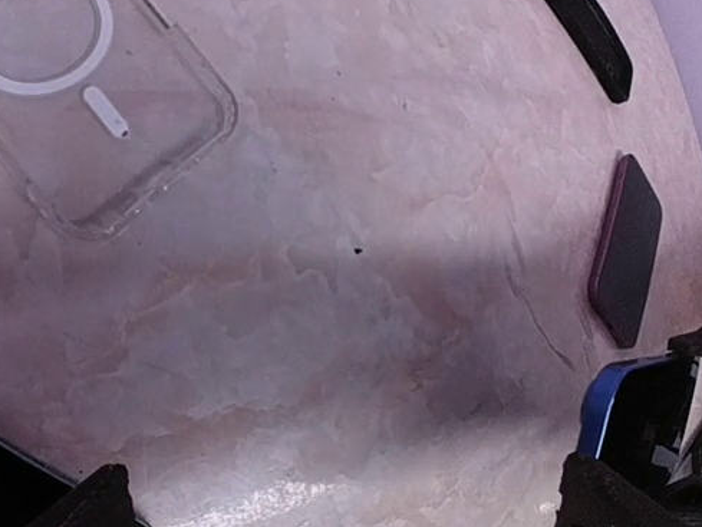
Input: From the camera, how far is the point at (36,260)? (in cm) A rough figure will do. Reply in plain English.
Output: From the viewpoint of this photo, the point at (36,260) is 13cm away.
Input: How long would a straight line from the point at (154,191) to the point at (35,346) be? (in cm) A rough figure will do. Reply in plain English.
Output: Going straight from the point at (154,191) to the point at (35,346) covers 6cm.
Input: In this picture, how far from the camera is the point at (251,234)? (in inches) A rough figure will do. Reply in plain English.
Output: Looking through the camera, the point at (251,234) is about 7in away.
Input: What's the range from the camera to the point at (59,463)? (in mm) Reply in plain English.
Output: Looking through the camera, the point at (59,463) is about 126mm away.
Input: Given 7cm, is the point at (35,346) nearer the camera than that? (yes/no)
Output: No.
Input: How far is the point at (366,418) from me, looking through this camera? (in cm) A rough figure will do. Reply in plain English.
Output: The point at (366,418) appears at a camera distance of 19cm.
